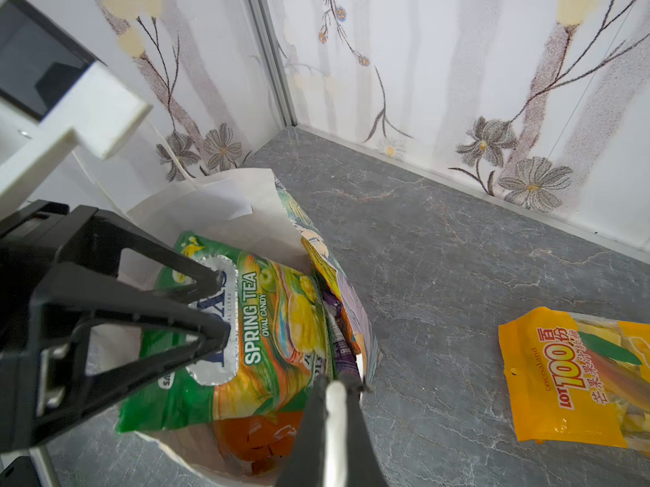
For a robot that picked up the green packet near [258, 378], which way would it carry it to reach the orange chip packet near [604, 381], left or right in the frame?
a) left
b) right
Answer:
b) right
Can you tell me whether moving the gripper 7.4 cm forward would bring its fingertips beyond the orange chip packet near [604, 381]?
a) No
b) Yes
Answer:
a) No
